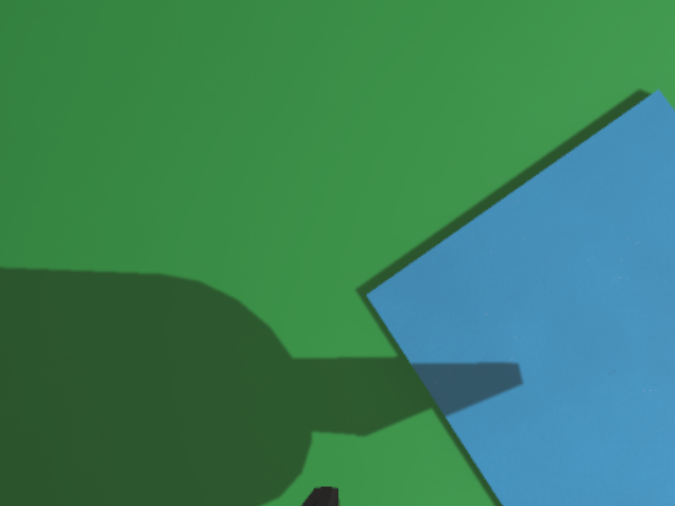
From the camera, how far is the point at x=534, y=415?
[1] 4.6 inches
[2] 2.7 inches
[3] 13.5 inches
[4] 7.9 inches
4
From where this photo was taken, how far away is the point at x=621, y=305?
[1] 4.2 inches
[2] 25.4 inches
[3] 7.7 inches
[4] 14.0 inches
3
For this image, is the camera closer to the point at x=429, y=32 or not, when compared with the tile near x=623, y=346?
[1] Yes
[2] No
2
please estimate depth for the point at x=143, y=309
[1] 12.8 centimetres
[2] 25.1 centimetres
2
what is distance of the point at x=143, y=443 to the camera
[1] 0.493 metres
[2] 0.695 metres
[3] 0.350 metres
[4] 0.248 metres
4
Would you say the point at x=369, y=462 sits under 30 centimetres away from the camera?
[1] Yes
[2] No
1
